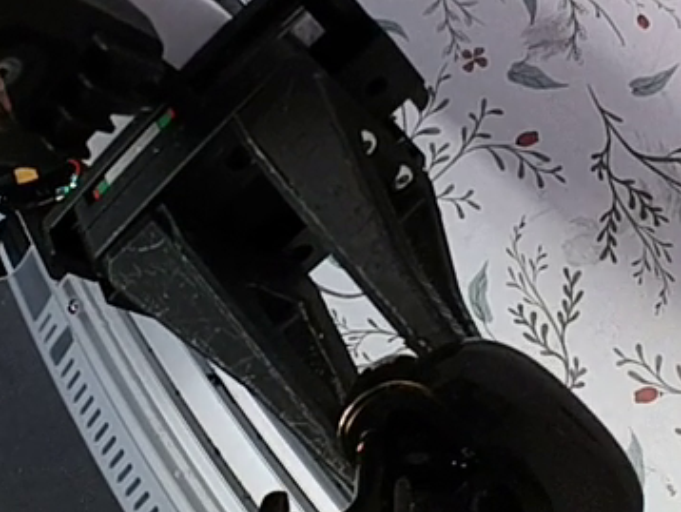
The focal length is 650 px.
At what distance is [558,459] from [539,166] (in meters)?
0.218

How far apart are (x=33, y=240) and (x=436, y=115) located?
0.321 metres

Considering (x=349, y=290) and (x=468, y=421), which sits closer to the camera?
(x=468, y=421)

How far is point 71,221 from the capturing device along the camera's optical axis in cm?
15.7

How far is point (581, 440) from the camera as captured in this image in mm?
99

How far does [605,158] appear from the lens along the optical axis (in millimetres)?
282

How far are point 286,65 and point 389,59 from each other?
0.037m

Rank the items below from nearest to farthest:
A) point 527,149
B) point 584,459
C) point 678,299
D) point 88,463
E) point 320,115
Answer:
point 584,459 < point 320,115 < point 678,299 < point 527,149 < point 88,463

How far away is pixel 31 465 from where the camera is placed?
0.426 metres

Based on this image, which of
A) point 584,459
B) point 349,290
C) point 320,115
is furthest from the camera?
point 349,290

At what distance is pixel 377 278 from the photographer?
123 millimetres

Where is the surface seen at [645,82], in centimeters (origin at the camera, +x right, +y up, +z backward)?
(14.5, 7.9, -27.7)

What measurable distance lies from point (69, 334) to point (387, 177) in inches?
13.67

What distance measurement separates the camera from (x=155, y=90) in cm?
14.7

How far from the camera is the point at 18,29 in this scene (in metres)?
0.082

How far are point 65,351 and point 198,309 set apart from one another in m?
0.340

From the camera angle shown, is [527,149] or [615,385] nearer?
[615,385]

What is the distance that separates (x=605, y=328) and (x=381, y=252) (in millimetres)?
186

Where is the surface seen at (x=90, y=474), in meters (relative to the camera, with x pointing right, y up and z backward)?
(-0.165, -0.149, -0.396)

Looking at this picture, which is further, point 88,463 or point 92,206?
point 88,463

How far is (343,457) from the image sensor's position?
0.399ft

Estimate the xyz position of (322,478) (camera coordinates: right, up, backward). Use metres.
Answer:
(-0.009, -0.114, -0.321)

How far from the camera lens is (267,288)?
16.2cm
